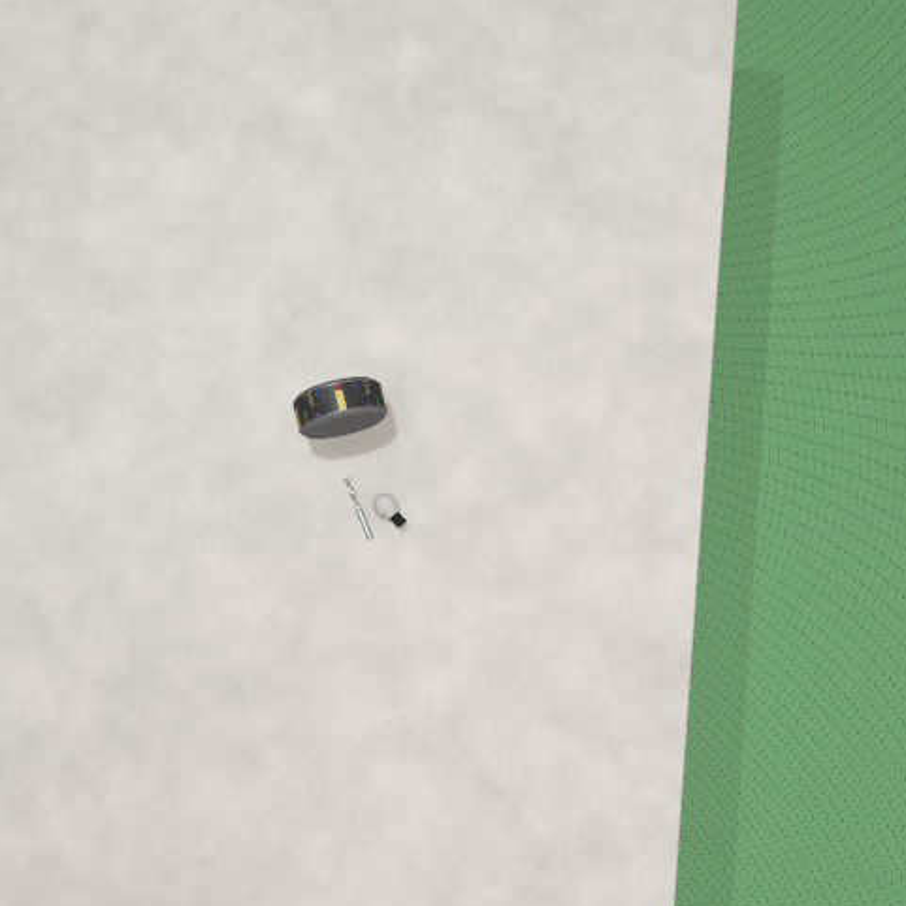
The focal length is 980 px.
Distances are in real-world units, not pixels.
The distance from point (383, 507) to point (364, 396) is 11.1 centimeters.
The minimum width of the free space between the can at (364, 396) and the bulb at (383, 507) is 6.6 centimeters.
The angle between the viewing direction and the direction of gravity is 10°.
